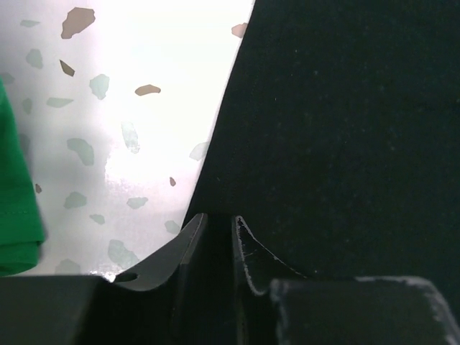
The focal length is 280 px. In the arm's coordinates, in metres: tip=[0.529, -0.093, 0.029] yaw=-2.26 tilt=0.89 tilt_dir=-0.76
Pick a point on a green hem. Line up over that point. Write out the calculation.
Green hem: at (14, 208)
Where the gripper would land: (218, 218)
Offset right in the image ~ -0.102 m
Offset up in the image ~ 0.006 m
Image right, in the arm's axes = (cos(yaw), sin(yaw)) = (cos(-2.26), sin(-2.26)) = (-0.636, -0.772)
Image up, in the arm's axes = (-sin(yaw), cos(yaw)) = (0.772, -0.636)
Move = offset right * image right + offset up * image up = -0.102 * (-0.636, -0.772) + 0.006 * (0.772, -0.636) = (0.070, 0.075) m
New position = tip + move = (0.529, -0.093) + (0.070, 0.075) = (0.599, -0.018) m
Distance to move = sqrt(0.070**2 + 0.075**2) = 0.103 m
Lined up before moving (within 0.02 m)? 0.103 >= 0.02, so no
